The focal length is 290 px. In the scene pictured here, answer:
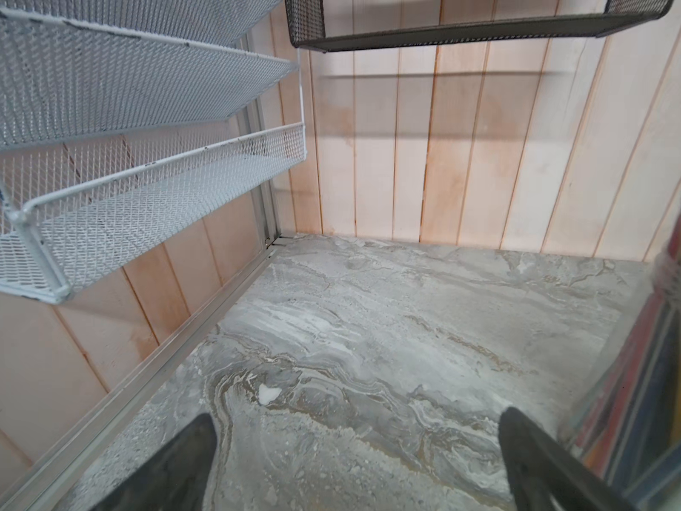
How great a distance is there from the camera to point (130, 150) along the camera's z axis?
1.011 feet

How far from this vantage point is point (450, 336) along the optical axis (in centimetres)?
29.4

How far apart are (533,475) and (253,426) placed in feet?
0.693

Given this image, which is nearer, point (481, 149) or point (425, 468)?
point (425, 468)

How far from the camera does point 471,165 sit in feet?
1.454

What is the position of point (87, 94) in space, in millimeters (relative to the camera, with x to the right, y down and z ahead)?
(-174, -104, 213)

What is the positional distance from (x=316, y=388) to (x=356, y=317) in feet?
0.314

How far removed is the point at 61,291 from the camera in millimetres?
148

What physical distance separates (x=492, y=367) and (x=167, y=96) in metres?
0.379

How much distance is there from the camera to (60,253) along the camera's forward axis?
0.147m

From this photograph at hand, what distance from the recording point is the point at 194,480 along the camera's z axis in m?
0.082

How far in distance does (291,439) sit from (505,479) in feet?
0.504

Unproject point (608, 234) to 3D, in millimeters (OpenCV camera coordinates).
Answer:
(425, -30, 425)

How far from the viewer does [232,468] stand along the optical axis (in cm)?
20.6

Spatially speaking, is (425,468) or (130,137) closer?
(425,468)

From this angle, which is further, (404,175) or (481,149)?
(404,175)

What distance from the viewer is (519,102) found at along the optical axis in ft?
1.292
